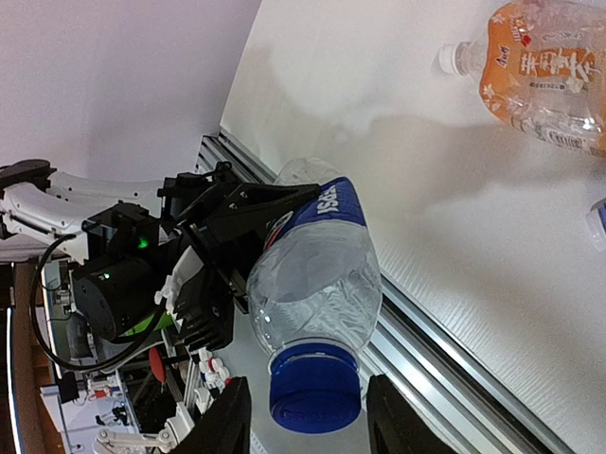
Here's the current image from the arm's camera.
Listing the blue cap at <314, 387> and the white cap at <447, 56> by position from left to right, someone accidentally reversed the order. Which ended up first, the blue cap at <314, 387> or the white cap at <447, 56>?

the white cap

Leave the leftmost of the two items and take the other. Which one gets taken, the white cap at <447, 56> or the blue cap at <314, 387>?

the white cap

